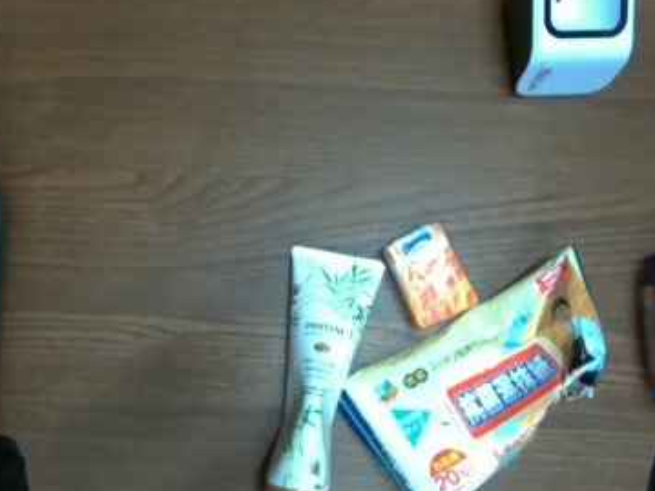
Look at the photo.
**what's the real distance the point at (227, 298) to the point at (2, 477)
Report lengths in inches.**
Roughly 15.9 inches.

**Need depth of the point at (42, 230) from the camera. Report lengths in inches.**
It's roughly 19.2 inches from the lens.

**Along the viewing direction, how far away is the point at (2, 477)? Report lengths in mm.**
Estimated at 89 millimetres.

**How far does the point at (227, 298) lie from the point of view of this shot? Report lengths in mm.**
The camera is 491 millimetres from the point at (227, 298).

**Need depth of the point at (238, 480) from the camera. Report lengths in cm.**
I'd say 46.3 centimetres.

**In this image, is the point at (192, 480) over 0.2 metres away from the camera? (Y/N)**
Y.

